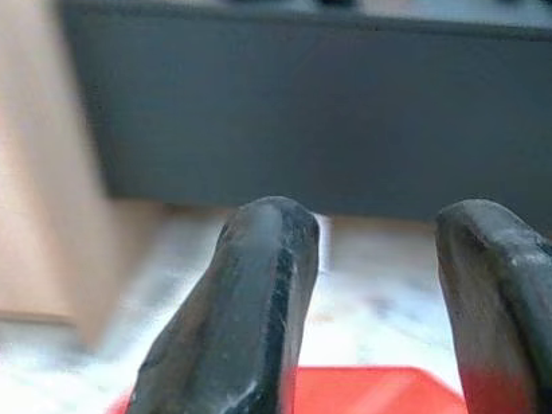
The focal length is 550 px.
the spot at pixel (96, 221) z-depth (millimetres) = 957
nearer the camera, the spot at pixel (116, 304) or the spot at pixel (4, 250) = spot at pixel (4, 250)
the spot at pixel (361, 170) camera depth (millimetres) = 875
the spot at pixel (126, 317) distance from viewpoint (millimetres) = 1046
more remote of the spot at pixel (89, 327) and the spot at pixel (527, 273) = spot at pixel (89, 327)
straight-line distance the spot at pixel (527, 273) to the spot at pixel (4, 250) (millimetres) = 912
